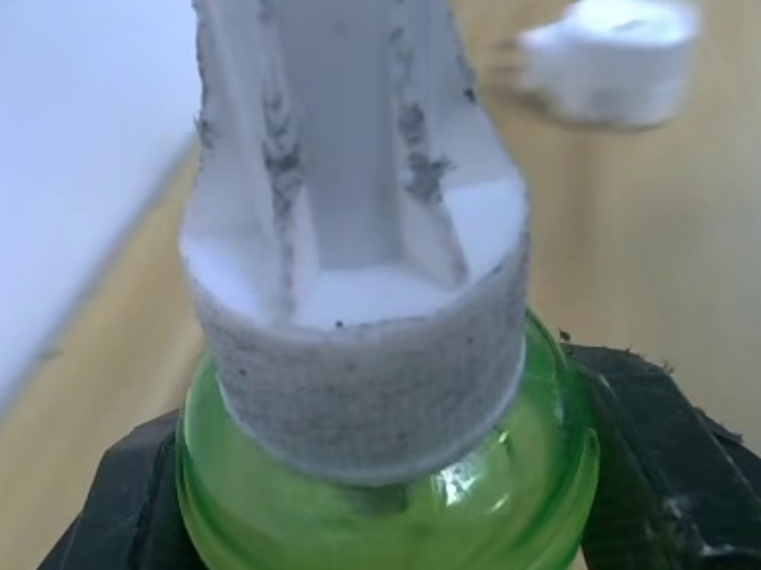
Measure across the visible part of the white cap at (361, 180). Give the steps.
Physical span ≈ 2.6 cm
Endpoints: (198, 180), (520, 180)
Apparent span = 520 − 198 = 322 px
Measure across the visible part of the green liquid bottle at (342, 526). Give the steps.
Physical span ≈ 3.7 cm
Endpoints: (196, 546), (593, 492)
Apparent span = √((593 − 196)² + (546 − 492)²) = 401 px
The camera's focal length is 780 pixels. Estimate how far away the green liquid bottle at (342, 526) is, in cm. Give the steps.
Distance = focal length × physical span / apparent span = 780 × 3.7 / 401 = 7.2 cm
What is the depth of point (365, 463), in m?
0.062
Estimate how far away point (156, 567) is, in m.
0.066
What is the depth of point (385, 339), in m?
0.056
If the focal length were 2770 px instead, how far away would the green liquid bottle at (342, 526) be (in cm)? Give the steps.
Distance = focal length × physical span / apparent span = 2770 × 3.7 / 401 = 25.6 cm
